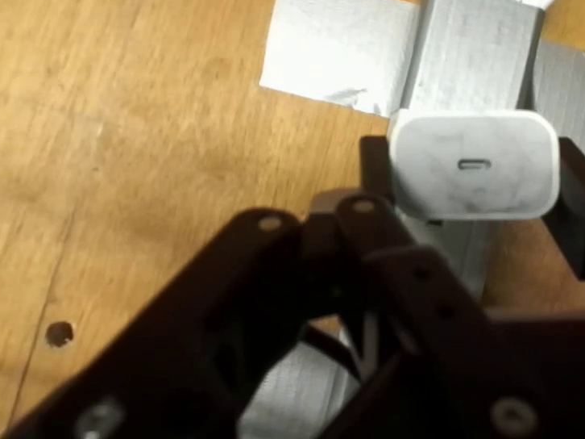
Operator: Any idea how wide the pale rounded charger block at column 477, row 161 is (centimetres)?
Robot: 2.7
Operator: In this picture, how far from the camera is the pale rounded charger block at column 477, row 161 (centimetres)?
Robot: 15.0
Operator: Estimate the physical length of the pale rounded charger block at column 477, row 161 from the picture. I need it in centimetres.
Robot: 4.2
